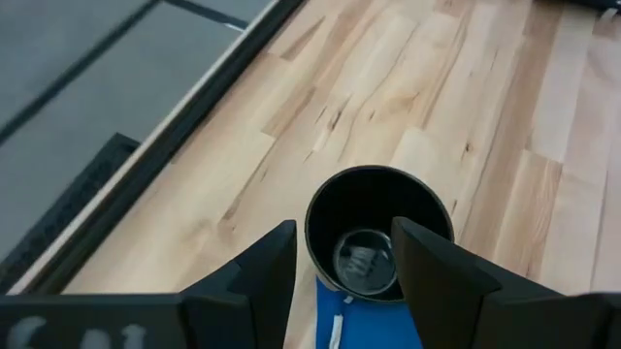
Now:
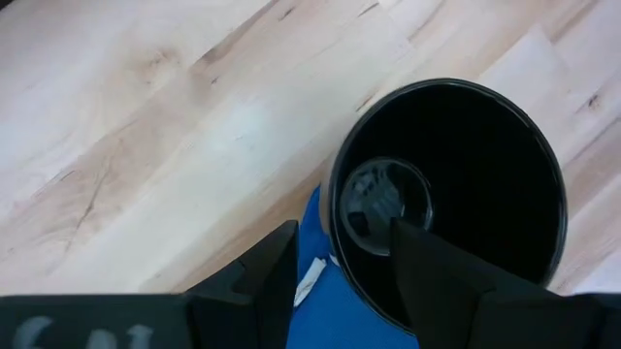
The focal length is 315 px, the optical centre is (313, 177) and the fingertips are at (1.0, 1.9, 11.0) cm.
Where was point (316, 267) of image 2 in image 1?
[338, 321]
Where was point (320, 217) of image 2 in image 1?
[326, 285]
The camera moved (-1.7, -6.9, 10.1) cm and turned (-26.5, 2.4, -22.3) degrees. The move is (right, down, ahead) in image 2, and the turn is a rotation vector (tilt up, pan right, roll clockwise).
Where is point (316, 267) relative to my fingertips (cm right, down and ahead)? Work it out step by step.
Match in image 1: (338, 321)
Lens distortion: small
Without the rotation = (338, 321) rotated by (26.5, -2.4, 22.3) degrees = (299, 166)
Parallax in y = 166 − 267 = -101 px
Pixels from centre = 166 − 177 = -11 px
Depth = (focal length × move down − pixels from centre × move ahead) ÷ parallax = (315 × (-6.9) − (-11) × 10.1) ÷ (-101) = (-2173.5 − (-111.1)) ÷ (-101) = -2062.4 ÷ (-101) = 20.4 cm
Right of the camera = (x − centre x) × depth ÷ focal length = (316 − 313) × 20.4 ÷ 315 = 0.2 cm
Down from the camera = (y − centre y) × depth ÷ focal length = (267 − 177) × 20.4 ÷ 315 = 5.8 cm
Offset = (right, down, depth) − fingertips = (0.2, 5.8, 20.4) − (1.0, 1.9, 11.0) = (-0.8, 3.9, 9.4) cm
Is that point where the fingertips would close? no
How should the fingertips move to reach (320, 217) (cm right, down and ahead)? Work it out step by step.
Match in image 1: (326, 285)
Lens distortion: small
Without the rotation = (326, 285) rotated by (26.5, -2.4, 22.3) degrees = (300, 133)
Parallax in y = 133 − 217 = -84 px
Pixels from centre = 133 − 177 = -44 px
Depth = (focal length × move down − pixels from centre × move ahead) ÷ parallax = (315 × (-6.9) − (-44) × 10.1) ÷ (-84) = (-2173.5 − (-444.4)) ÷ (-84) = -1729.1 ÷ (-84) = 20.6 cm
Right of the camera = (x − centre x) × depth ÷ focal length = (320 − 313) × 20.6 ÷ 315 = 0.5 cm
Down from the camera = (y − centre y) × depth ÷ focal length = (217 − 177) × 20.6 ÷ 315 = 2.6 cm
Offset = (right, down, depth) − fingertips = (0.5, 2.6, 20.6) − (1.0, 1.9, 11.0) = (-0.5, 0.7, 9.6) cm
Is that point where the fingertips would close? no
